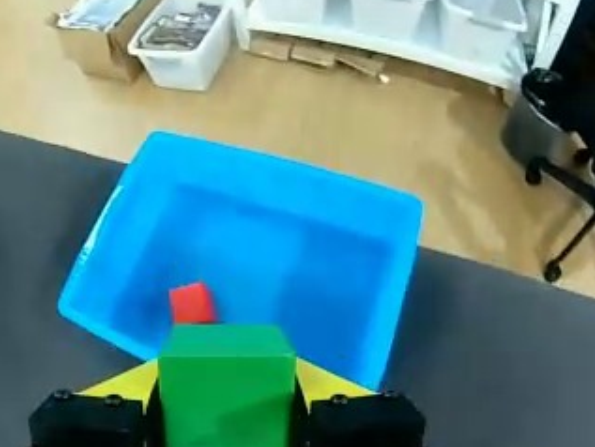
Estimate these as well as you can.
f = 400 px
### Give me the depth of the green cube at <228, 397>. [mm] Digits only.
91

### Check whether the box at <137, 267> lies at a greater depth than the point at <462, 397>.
Yes.

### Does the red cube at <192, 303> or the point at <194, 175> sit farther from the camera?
point at <194, 175>

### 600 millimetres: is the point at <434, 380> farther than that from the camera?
No.

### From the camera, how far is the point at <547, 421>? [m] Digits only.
0.26

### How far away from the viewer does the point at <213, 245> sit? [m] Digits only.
0.34

